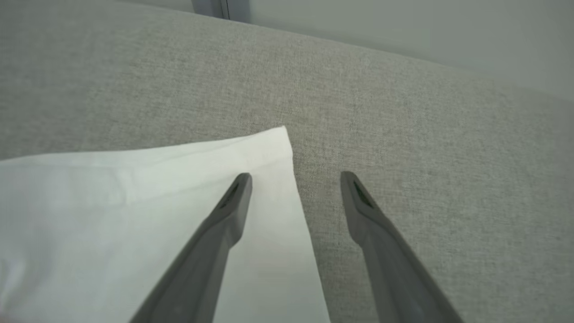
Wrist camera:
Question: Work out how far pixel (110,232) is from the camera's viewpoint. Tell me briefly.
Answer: Roughly 3.8 inches.

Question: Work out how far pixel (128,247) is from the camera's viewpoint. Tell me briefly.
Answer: Roughly 3.7 inches.

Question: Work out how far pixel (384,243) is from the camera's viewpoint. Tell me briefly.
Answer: Roughly 2.7 inches.

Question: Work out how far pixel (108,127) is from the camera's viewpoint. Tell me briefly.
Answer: Roughly 4.4 inches.

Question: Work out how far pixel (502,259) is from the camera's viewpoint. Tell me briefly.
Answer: Roughly 4.7 inches.

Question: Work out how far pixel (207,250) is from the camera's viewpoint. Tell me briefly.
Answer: Roughly 2.7 inches.

